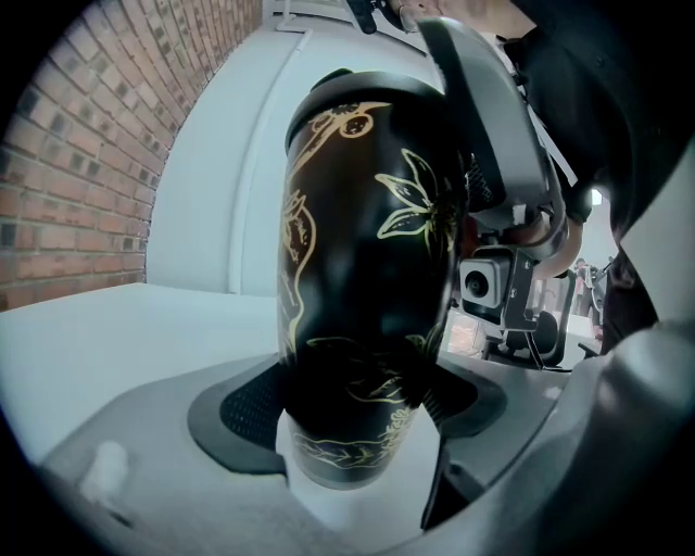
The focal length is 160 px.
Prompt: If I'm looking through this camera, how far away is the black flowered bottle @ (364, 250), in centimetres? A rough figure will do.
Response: 6 cm

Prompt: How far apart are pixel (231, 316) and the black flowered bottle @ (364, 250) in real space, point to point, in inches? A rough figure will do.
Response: 17 in

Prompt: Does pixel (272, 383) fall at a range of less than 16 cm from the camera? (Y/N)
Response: Y

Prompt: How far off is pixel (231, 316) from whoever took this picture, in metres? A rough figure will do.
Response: 0.34 m

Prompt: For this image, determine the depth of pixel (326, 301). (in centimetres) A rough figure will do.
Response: 6 cm

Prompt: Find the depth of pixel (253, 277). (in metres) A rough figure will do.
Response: 0.50 m

